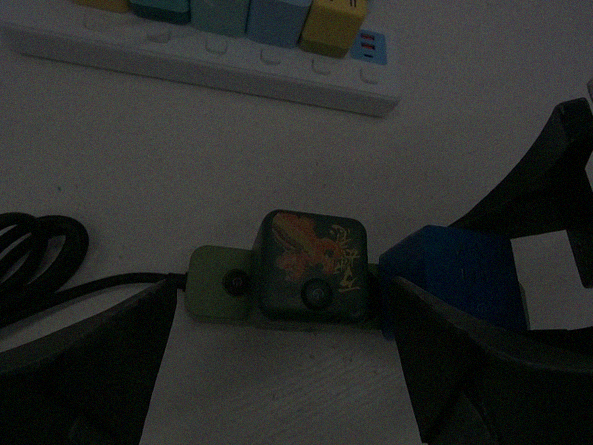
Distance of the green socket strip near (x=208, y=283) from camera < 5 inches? no
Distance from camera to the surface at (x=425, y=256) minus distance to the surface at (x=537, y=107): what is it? -7.6 inches
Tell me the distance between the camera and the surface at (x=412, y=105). 13.5 inches
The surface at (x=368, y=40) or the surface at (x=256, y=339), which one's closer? the surface at (x=256, y=339)
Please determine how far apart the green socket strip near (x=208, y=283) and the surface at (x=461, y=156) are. 10.2 inches
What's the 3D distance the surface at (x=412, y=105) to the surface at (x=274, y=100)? 5.3 inches
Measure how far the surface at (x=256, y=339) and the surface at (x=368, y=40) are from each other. 10.3 inches
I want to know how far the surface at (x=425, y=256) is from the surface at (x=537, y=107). 12.1 inches
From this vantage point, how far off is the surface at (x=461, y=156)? 13.4 inches
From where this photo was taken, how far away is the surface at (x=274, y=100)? 12.0 inches
